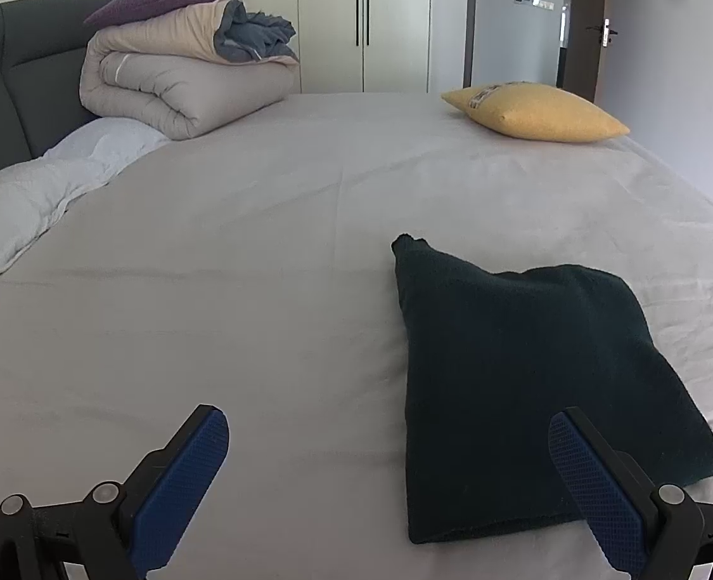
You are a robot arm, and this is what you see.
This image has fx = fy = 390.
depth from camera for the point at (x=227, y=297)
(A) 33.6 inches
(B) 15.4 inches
B
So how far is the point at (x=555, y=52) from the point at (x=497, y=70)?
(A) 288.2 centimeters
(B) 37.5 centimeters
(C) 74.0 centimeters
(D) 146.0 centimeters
C
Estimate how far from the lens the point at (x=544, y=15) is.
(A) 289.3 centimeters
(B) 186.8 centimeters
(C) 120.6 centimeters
A
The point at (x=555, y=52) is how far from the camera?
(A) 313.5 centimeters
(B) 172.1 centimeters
A
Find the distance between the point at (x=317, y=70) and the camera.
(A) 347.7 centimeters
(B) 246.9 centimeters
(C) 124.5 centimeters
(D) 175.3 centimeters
B
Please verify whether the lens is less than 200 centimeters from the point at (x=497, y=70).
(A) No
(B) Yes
A
